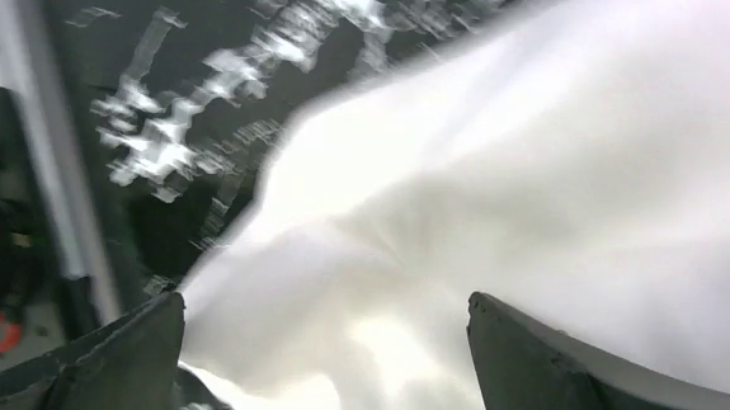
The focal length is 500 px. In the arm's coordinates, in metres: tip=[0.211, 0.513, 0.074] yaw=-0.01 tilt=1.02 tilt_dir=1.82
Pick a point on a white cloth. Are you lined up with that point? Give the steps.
White cloth: at (542, 170)
Where the gripper would land, going straight down: (361, 301)
Offset right in the image ≈ 0.063 m
Offset up in the image ≈ 0.044 m
Image right, in the arm's axes = (cos(yaw), sin(yaw)) = (cos(-0.01), sin(-0.01)) = (1.000, -0.010)
Image up, in the arm's axes = (-sin(yaw), cos(yaw)) = (0.010, 1.000)
Move = offset right × image right + offset up × image up = 0.063 × (1.000, -0.010) + 0.044 × (0.010, 1.000) = (0.063, 0.043) m
Goal = tip + move = (0.211, 0.513) + (0.063, 0.043) = (0.274, 0.556) m
Distance to move = √(0.063² + 0.043²) = 0.076 m
Lined up (within 0.02 m)? 0.076 ≥ 0.02, so no
